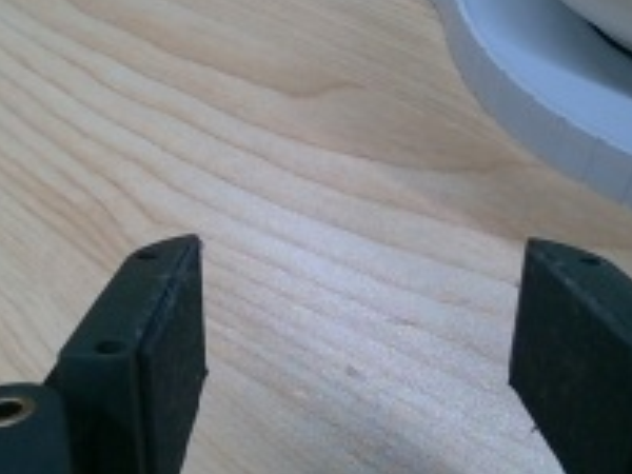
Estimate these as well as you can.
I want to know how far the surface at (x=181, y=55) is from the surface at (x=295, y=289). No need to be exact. 9 centimeters
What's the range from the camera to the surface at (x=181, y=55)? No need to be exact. 21 centimeters
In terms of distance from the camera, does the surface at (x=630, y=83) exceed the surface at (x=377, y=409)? Yes
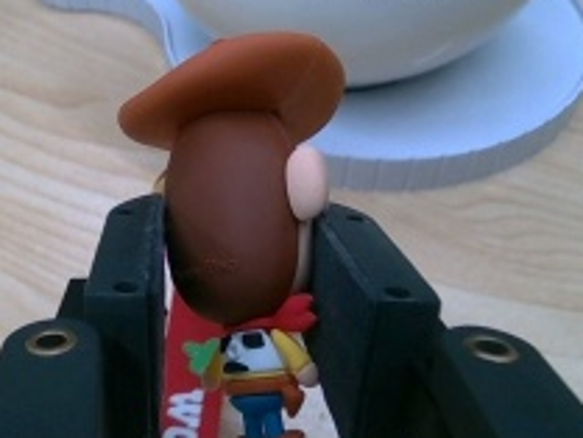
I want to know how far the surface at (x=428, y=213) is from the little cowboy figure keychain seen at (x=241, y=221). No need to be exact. 13 centimeters
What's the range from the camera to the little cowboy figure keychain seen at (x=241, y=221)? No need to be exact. 10 centimeters
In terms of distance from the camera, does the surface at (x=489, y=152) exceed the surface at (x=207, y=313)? Yes
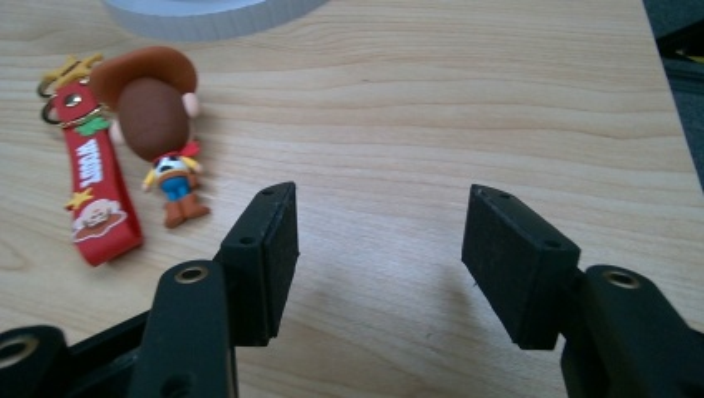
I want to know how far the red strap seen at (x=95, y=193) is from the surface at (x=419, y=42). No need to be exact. 16 centimeters
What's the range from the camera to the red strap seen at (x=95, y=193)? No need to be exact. 13 centimeters
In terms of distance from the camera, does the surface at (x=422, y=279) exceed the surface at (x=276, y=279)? Yes
